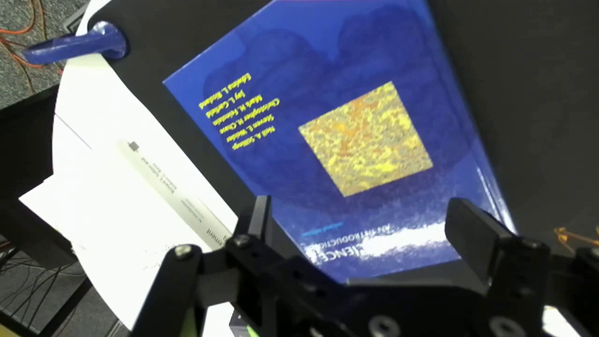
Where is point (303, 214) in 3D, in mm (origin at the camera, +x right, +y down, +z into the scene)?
(8, 42, 291)

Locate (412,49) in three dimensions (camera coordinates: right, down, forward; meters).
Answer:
(0.071, -0.072, 0.194)

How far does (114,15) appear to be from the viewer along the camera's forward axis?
26.0 centimetres

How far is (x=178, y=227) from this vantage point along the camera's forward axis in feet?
1.141

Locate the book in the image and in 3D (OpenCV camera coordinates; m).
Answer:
(365,135), at (0.051, -0.024, 0.234)

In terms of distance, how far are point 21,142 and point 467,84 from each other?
124.7cm

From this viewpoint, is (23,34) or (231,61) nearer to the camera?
(231,61)

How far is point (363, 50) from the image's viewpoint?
0.658ft

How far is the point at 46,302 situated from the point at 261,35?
8.885ft

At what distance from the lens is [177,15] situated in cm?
25.0

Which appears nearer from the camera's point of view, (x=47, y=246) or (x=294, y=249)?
(x=294, y=249)

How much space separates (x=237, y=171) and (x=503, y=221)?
0.718 feet

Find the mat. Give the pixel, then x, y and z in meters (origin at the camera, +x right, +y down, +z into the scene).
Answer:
(529, 93), at (0.166, -0.053, 0.227)

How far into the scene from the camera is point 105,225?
0.370m

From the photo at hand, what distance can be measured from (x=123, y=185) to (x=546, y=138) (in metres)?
0.377

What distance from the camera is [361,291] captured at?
8.5 centimetres

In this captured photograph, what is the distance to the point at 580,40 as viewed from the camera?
0.203 m

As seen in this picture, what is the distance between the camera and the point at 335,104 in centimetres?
22.4
